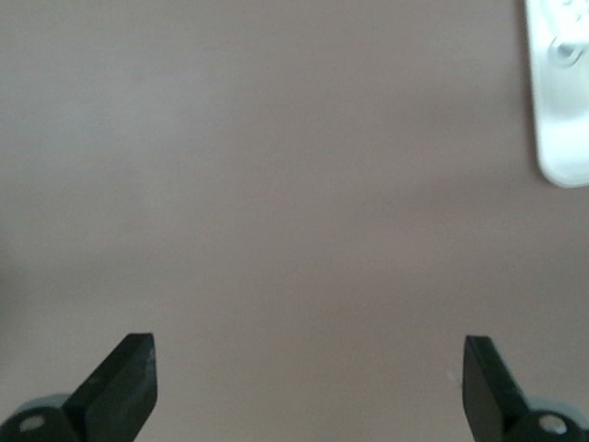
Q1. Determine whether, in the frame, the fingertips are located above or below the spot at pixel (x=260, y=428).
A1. In the frame, the fingertips are above the spot at pixel (x=260, y=428).

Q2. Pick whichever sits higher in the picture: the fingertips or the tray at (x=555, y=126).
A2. In the picture, the tray at (x=555, y=126) appears higher than the fingertips.

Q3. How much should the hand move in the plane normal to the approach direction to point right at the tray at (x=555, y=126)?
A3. Move 22.2 centimetres to the right and 7.0 centimetres up.

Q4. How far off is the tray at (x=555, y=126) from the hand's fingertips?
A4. Looks like 43.0 centimetres.

